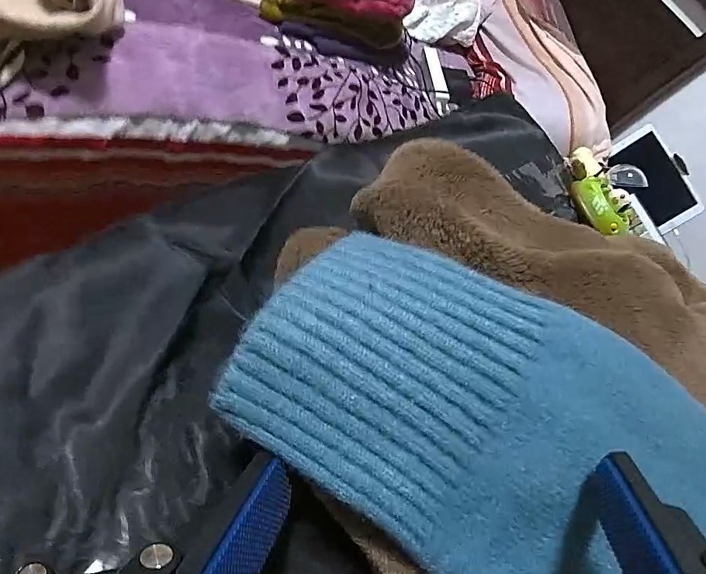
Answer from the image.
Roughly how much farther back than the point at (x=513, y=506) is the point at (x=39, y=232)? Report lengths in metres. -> 0.462 m
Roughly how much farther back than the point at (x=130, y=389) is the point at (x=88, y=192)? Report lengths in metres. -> 0.441 m
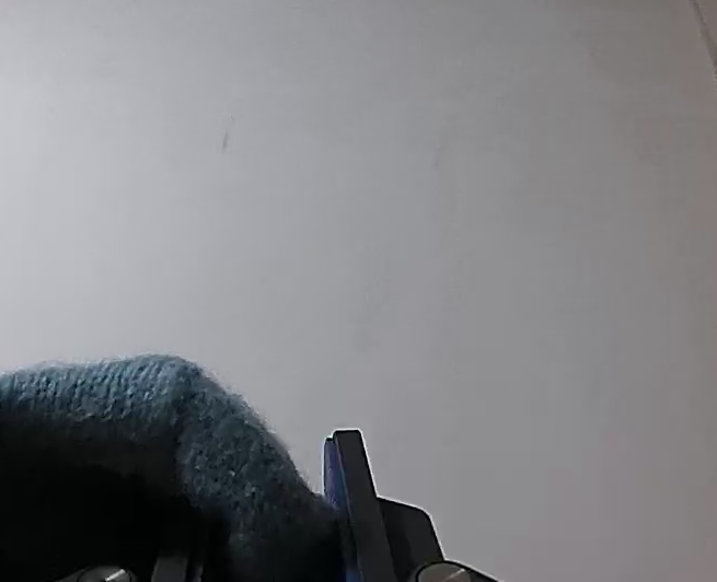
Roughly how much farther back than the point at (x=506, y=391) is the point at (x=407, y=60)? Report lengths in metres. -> 0.202 m
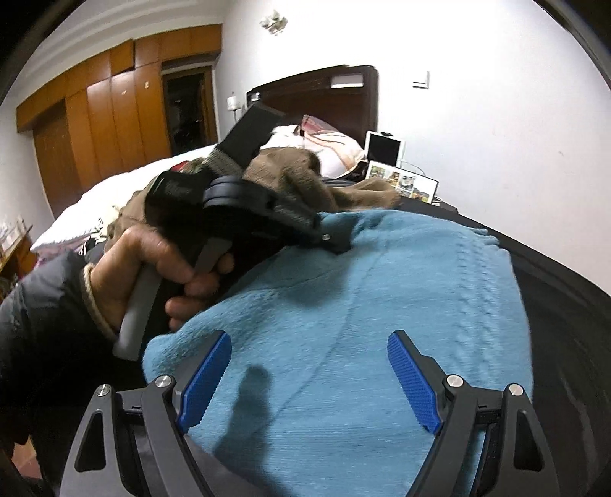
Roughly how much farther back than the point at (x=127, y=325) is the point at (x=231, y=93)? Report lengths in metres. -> 2.215 m
